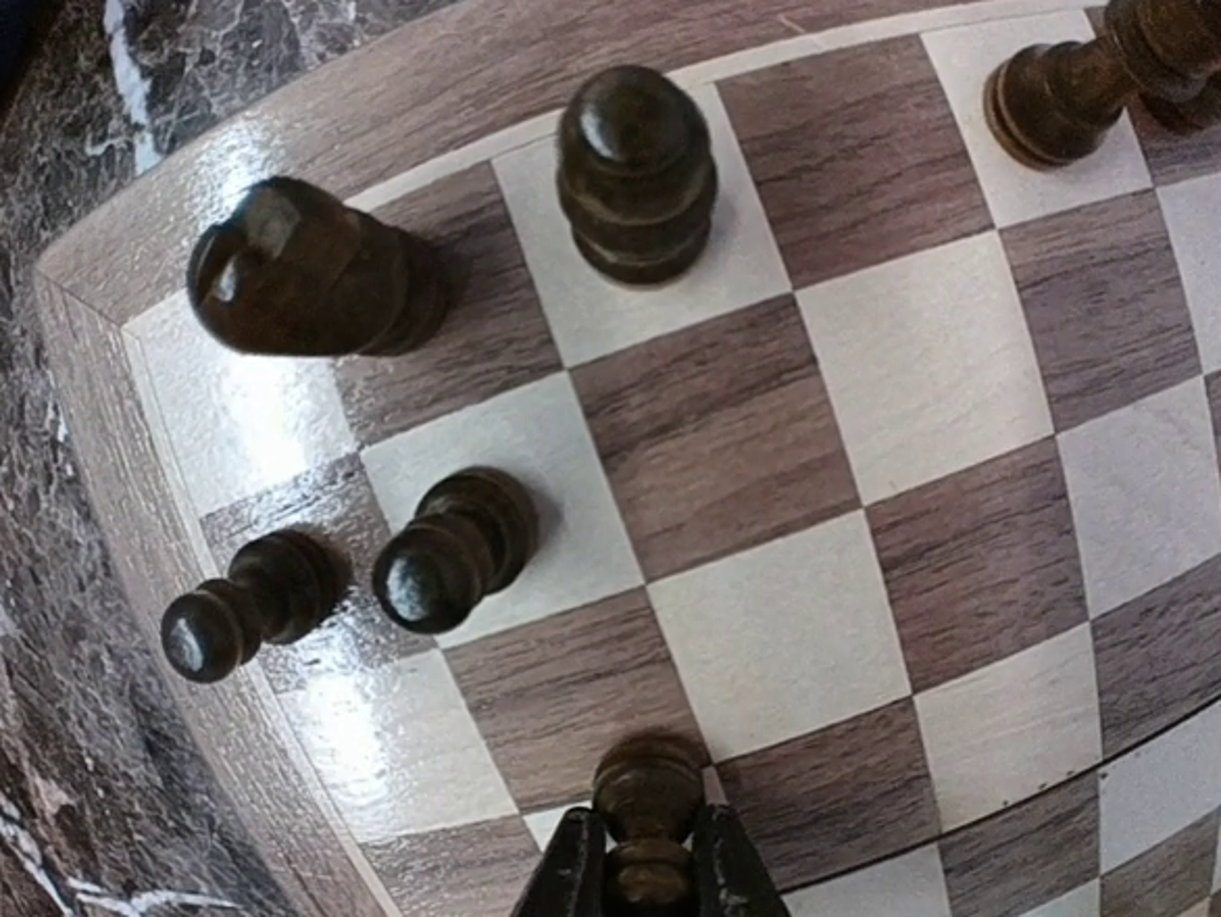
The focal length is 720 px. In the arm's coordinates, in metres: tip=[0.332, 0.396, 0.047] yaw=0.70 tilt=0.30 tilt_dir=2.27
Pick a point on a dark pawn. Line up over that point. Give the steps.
Dark pawn: at (282, 586)
Spot straight below the gripper: (648, 837)
Error right in the picture ≈ -0.047 m
Error up in the picture ≈ 0.039 m
Picture right, in the arm's axes = (cos(yaw), sin(yaw)) = (cos(0.70), sin(0.70)) = (0.765, 0.644)
Picture up, in the arm's axes = (-sin(yaw), cos(yaw)) = (-0.644, 0.765)
Move = error right × picture right + error up × picture up = -0.047 × (0.765, 0.644) + 0.039 × (-0.644, 0.765) = (-0.061, 0.000) m
New position = tip + move = (0.332, 0.396) + (-0.061, 0.000) = (0.271, 0.396) m
Length of the move = √((-0.061)² + 0.000²) = 0.061 m
Lined up already (within 0.02 m)? 0.061 ≥ 0.02, so no
